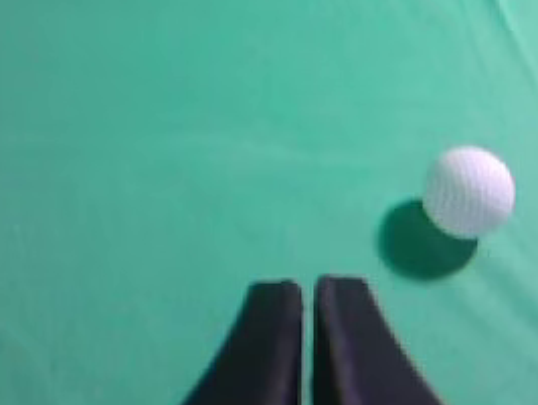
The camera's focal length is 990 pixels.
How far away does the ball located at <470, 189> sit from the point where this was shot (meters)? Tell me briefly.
The range from the camera to the ball located at <470, 189> is 0.422 meters.
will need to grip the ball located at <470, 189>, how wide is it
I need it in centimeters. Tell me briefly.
The ball located at <470, 189> measures 3.8 centimeters across.
